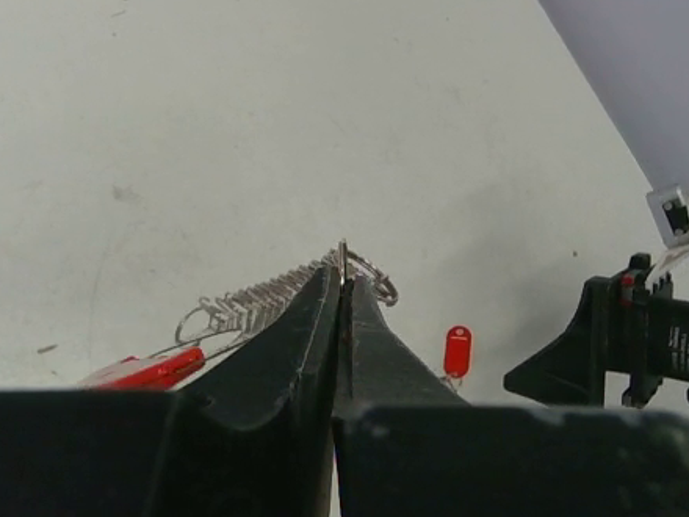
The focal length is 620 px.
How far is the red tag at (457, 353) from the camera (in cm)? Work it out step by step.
Physical size ≈ 4.7 cm
Edges: (456, 378), (459, 326)
Apparent size = √((459 - 456)² + (378 - 326)²) = 52 px
Depth = focal length · physical size / apparent size = 620 · 4.7 / 52 = 56.0 cm
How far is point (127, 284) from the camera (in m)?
0.46
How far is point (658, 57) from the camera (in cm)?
79.6
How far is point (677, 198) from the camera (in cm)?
41.3
